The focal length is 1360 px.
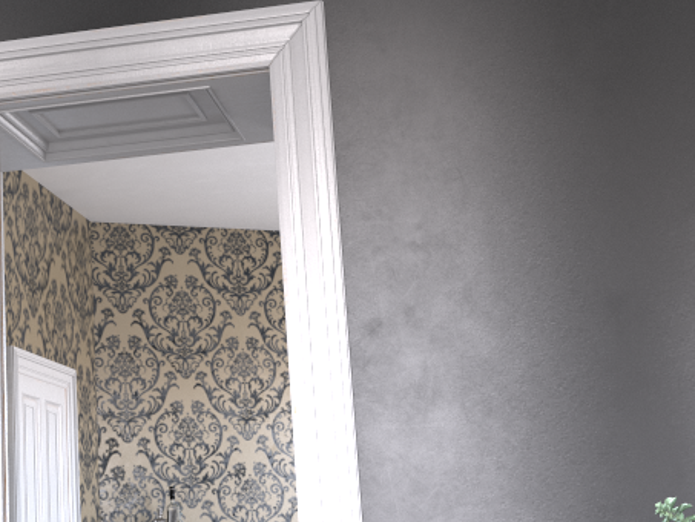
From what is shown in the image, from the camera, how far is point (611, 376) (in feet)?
11.5

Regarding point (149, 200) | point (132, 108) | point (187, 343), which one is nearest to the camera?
point (132, 108)

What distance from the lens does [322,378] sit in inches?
141

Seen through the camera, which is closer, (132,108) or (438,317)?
(438,317)

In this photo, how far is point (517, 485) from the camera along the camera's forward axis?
11.4 feet

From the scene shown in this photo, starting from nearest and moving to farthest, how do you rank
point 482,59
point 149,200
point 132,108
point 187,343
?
point 482,59 < point 132,108 < point 149,200 < point 187,343

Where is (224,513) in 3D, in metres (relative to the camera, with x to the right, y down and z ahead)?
(-1.05, 2.15, 11.58)

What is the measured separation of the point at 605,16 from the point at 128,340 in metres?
8.33

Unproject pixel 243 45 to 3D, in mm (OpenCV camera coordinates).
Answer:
(-292, -604, 3791)

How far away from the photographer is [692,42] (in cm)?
364

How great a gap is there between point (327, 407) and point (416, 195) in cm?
61

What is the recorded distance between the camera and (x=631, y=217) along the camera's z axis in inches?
141

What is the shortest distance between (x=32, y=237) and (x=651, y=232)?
23.5 feet

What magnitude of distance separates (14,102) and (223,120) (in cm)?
73

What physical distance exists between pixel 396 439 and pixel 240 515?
27.4ft

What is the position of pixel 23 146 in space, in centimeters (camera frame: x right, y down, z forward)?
(-104, -37, 428)

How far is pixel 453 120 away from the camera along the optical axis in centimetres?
368

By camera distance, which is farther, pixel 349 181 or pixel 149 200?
pixel 149 200

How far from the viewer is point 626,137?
3.62m

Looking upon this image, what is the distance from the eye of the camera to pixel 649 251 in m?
3.55

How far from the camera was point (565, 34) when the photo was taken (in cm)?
369

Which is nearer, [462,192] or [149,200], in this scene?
[462,192]

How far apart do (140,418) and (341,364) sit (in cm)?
810
